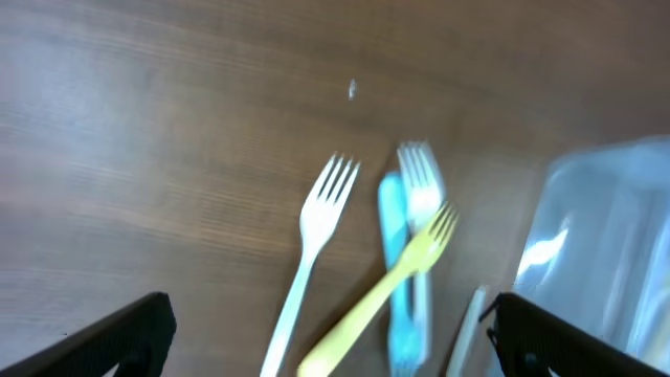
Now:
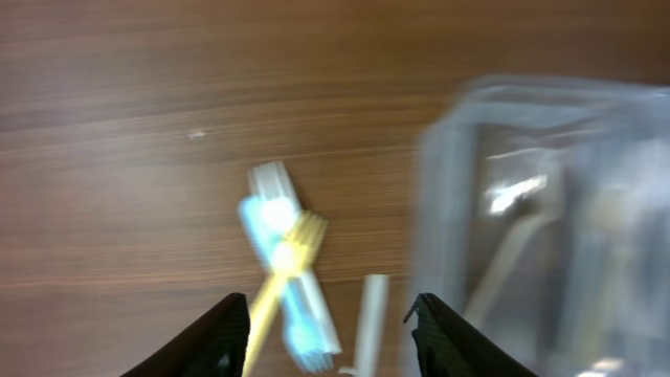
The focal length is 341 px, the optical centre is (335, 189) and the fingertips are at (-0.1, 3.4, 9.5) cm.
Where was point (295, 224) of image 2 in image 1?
[431, 217]
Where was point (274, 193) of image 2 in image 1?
[425, 181]
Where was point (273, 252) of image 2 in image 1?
[404, 243]
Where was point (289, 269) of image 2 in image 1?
[415, 264]
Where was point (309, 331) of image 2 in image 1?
[410, 334]
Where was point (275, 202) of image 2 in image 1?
[423, 191]
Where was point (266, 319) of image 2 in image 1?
[376, 314]
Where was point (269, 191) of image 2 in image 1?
[419, 177]
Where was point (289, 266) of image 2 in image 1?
[416, 261]
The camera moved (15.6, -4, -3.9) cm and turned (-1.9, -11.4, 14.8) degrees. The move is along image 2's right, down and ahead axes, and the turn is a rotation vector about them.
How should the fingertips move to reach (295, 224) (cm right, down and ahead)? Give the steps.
In image 1: (431, 217)
Lens distortion: small
Corrected for the turn = (431, 217) rotated by (1.9, 11.4, -14.8) degrees = (512, 171)
Parallax in x = 512 − 295 = 217 px
Pixels from centre = 512 − 335 = 177 px
Depth = (focal length × move right − pixels from centre × move ahead) ÷ parallax = (341 × 15.6 − 177 × (-3.9)) ÷ 217 = (5319.6 − (-690.3)) ÷ 217 = 6009.9 ÷ 217 = 27.7 cm
Right of the camera = (x − centre x) × depth ÷ focal length = (295 − 335) × 27.7 ÷ 341 = -3.2 cm
Down from the camera = (y − centre y) × depth ÷ focal length = (224 − 189) × 27.7 ÷ 341 = 2.8 cm
Offset = (right, down, depth) − fingertips = (-3.2, 2.8, 27.7) − (-0.1, 3.4, 9.5) = (-3.1, -0.6, 18.2) cm
Is that point where the fingertips would close? no
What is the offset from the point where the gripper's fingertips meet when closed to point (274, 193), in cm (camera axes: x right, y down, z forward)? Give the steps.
In image 1: (425, 181)
Lens distortion: small
Corrected for the turn = (425, 181) rotated by (1.9, 11.4, -14.8) degrees = (495, 135)
Parallax in x = 495 − 274 = 221 px
Pixels from centre = 495 − 335 = 160 px
Depth = (focal length × move right − pixels from centre × move ahead) ÷ parallax = (341 × 15.6 − 160 × (-3.9)) ÷ 221 = (5319.6 − (-624)) ÷ 221 = 5943.6 ÷ 221 = 26.9 cm
Right of the camera = (x − centre x) × depth ÷ focal length = (274 − 335) × 26.9 ÷ 341 = -4.8 cm
Down from the camera = (y − centre y) × depth ÷ focal length = (193 − 189) × 26.9 ÷ 341 = 0.3 cm
Offset = (right, down, depth) − fingertips = (-4.8, 0.3, 26.9) − (-0.1, 3.4, 9.5) = (-4.7, -3.1, 17.4) cm
Is that point where the fingertips would close? no
